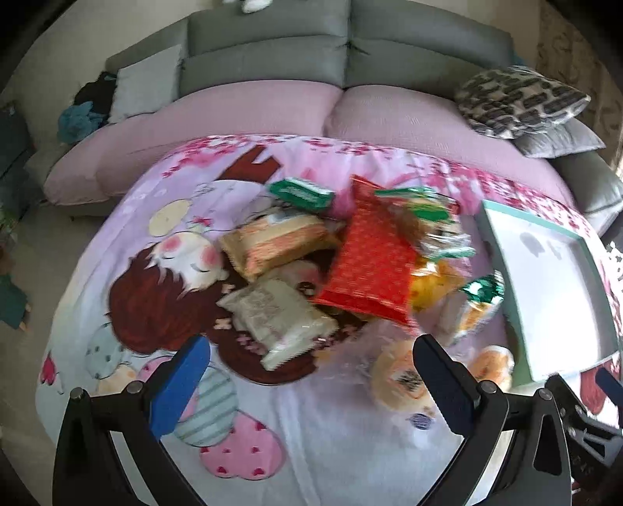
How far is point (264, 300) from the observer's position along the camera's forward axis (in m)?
0.194

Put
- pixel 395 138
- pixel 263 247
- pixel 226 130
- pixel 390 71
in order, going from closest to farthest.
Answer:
pixel 263 247, pixel 395 138, pixel 226 130, pixel 390 71

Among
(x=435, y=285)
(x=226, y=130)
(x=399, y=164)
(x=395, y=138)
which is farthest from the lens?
(x=226, y=130)

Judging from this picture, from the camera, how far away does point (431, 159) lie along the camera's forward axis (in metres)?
0.355

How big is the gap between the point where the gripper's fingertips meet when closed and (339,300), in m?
0.026

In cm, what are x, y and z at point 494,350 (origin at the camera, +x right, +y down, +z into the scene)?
(15.3, 6.9, 14.7)

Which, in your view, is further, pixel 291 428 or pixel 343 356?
pixel 343 356

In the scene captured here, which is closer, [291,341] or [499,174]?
[291,341]

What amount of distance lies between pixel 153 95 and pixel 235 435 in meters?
1.265

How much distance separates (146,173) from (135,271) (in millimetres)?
236

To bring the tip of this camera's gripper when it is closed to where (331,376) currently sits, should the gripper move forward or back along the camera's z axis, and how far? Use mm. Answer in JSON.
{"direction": "forward", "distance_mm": 42}

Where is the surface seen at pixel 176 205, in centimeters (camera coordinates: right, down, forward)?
(-17.7, -8.2, 27.2)

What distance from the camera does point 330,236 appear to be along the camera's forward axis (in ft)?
0.753

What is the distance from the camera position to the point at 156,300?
0.664ft

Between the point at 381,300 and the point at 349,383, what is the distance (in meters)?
0.077

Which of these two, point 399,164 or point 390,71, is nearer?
point 399,164

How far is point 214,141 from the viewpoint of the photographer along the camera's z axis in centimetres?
38.2

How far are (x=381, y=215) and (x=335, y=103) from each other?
63.5cm

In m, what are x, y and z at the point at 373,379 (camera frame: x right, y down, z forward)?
(0.043, 0.077, 0.148)

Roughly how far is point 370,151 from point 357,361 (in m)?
0.320

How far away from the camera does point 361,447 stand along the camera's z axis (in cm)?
13.9

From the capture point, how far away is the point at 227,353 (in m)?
0.183

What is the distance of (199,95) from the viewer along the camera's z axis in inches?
25.72

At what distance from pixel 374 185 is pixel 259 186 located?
0.143 metres

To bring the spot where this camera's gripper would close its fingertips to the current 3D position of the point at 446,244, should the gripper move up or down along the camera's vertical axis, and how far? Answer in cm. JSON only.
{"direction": "up", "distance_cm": 5.2}

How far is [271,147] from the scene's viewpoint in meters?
0.354

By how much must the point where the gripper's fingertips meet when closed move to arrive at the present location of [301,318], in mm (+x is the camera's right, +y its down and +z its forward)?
(-7, 4, 52)
